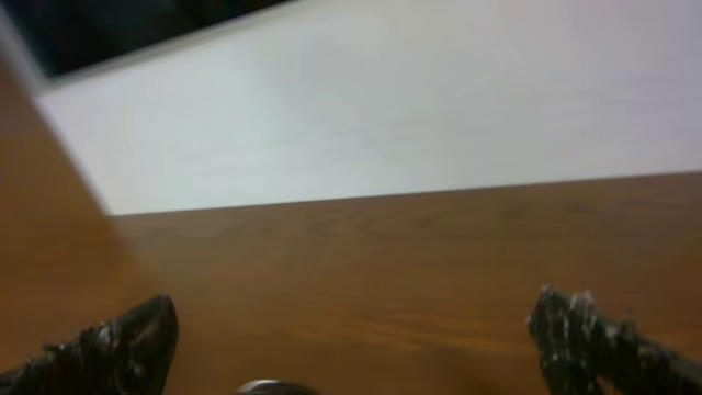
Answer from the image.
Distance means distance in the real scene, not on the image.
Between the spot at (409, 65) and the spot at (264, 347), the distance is 18.4in.
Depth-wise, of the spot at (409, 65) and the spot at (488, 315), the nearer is the spot at (488, 315).
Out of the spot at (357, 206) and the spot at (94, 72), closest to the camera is the spot at (357, 206).
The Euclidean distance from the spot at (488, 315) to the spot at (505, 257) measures 3.8in.
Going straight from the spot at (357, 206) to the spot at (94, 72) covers 26.2in.
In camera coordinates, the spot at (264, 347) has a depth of 16.8in.
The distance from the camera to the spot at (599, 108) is 20.9in.
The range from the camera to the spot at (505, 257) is 17.7in.
